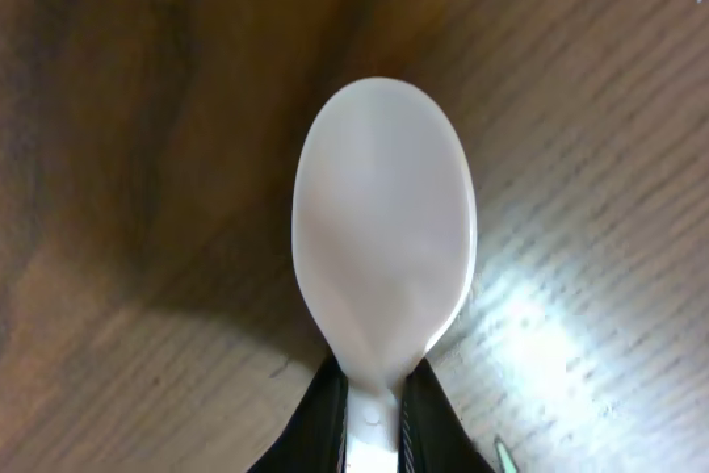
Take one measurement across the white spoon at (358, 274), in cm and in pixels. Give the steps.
Actual size ≈ 3.2 cm
Endpoints: (297, 277), (471, 271)
Size in pixels = sqrt((471 - 297)^2 + (277 - 271)^2) = 174 px
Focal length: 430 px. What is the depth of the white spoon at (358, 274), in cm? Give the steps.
Depth = focal length * actual size / size in pixels = 430 * 3.2 / 174 = 7.9 cm
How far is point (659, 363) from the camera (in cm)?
9.3
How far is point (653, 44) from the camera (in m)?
0.07
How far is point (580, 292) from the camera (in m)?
0.09
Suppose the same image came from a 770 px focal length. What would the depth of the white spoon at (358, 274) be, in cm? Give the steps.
Depth = focal length * actual size / size in pixels = 770 * 3.2 / 174 = 14.2 cm
